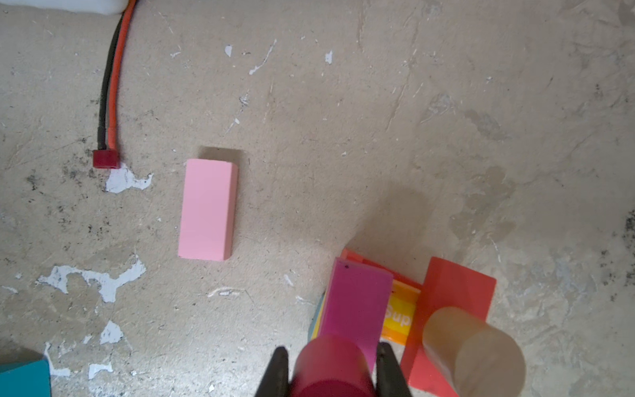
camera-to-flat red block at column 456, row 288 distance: 127 millimeters
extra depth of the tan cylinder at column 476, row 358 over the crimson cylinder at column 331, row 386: 26 millimeters
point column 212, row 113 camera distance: 194 millimeters
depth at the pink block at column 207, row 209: 173 millimeters
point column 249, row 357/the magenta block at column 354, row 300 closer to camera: the magenta block at column 354, row 300
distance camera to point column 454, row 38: 203 millimeters
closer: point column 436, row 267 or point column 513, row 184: point column 436, row 267
